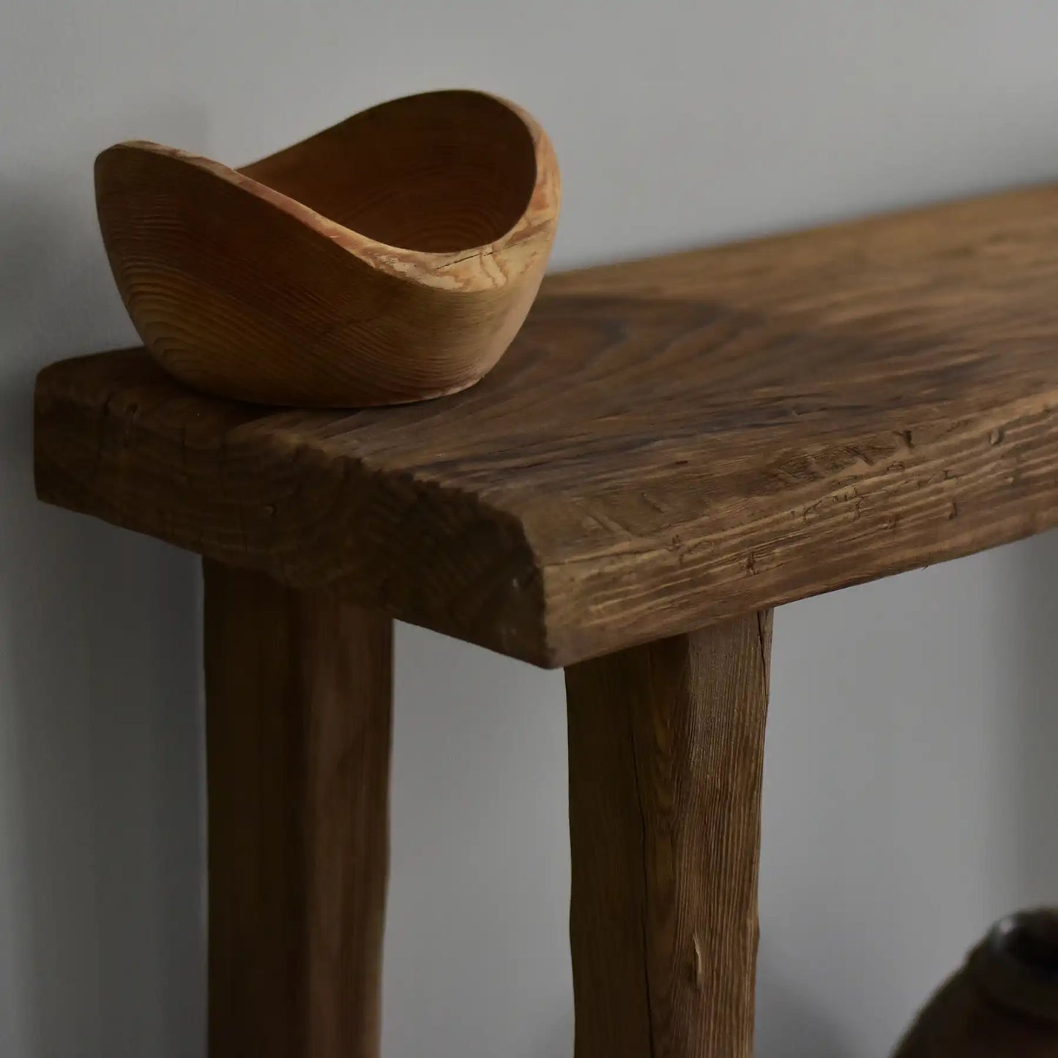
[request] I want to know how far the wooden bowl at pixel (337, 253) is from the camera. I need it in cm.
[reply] Approx. 131.0 cm.
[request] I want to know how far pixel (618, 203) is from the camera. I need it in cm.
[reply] Approx. 184.3 cm.
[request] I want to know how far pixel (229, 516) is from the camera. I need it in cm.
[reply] Approx. 136.0 cm.
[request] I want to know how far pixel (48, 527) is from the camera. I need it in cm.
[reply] Approx. 157.4 cm.
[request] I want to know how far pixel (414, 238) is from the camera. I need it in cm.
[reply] Approx. 155.8 cm.
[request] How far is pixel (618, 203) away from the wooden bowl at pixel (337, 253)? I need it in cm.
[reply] Approx. 56.4 cm.
